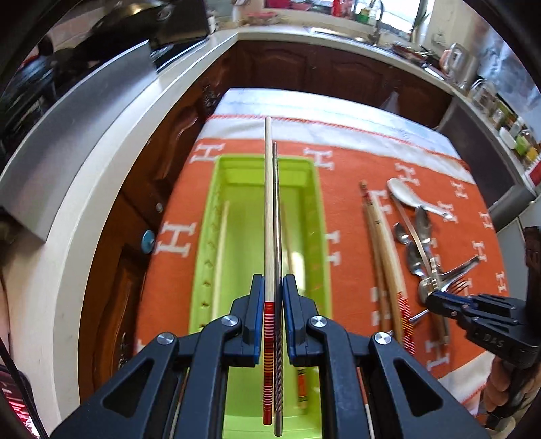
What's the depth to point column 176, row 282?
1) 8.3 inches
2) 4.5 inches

1

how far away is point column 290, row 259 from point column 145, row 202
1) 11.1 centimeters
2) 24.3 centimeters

2

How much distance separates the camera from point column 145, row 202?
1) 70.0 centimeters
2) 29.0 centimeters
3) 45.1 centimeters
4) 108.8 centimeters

2

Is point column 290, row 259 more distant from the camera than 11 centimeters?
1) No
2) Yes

2

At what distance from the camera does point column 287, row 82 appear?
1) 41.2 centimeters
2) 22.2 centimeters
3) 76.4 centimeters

3

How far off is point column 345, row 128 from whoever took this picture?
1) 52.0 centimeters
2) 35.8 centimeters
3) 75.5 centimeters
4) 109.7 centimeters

2

